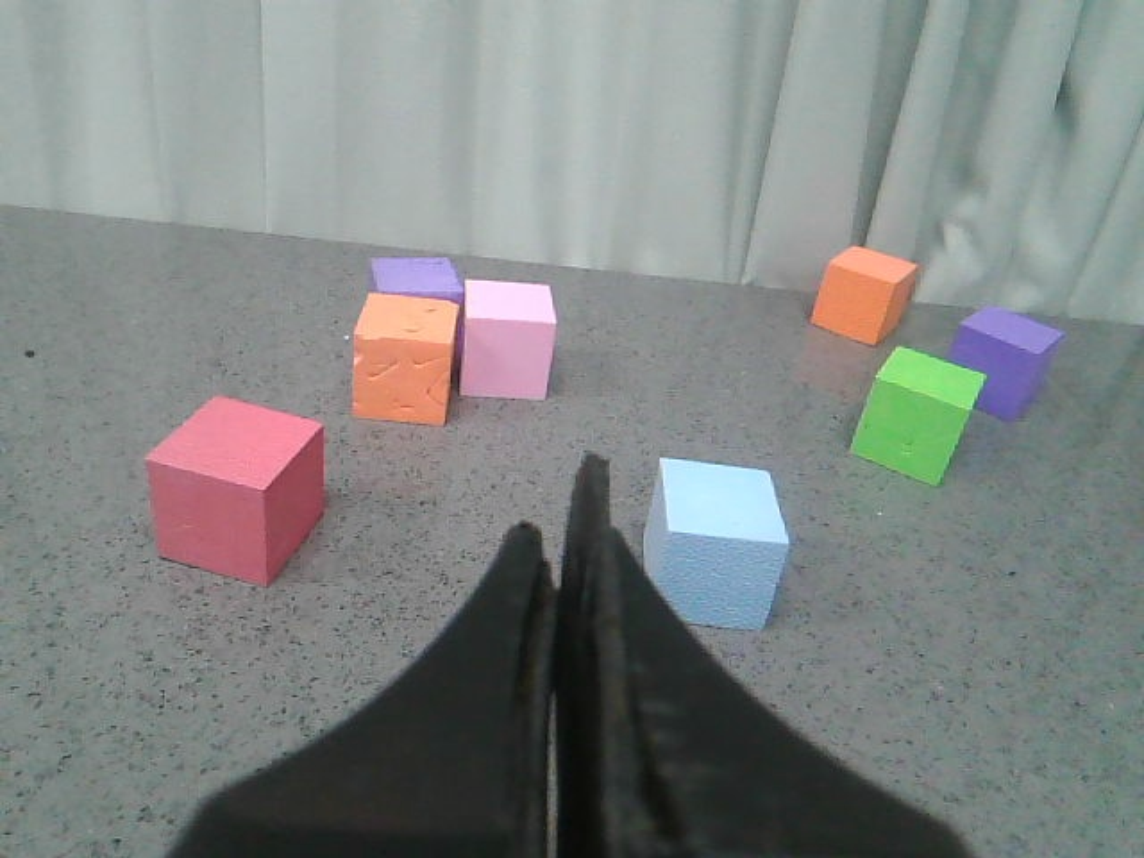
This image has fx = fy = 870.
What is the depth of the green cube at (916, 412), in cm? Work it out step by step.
Real span ≈ 8.0 cm
Opposite edges: (894, 470), (937, 360)
Apparent span = √((937 − 894)² + (470 − 360)²) = 118 px
Distance from the camera = focal length × real span ÷ apparent span = 870 × 8.0 ÷ 118 = 59.0 cm
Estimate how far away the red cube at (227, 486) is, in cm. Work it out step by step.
Real span ≈ 9.1 cm
Opposite edges: (146, 465), (321, 511)
Apparent span = √((321 − 146)² + (511 − 465)²) = 181 px
Distance from the camera = focal length × real span ÷ apparent span = 870 × 9.1 ÷ 181 = 43.7 cm
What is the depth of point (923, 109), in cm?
75.4
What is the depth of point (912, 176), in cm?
78.5
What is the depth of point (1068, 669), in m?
0.451
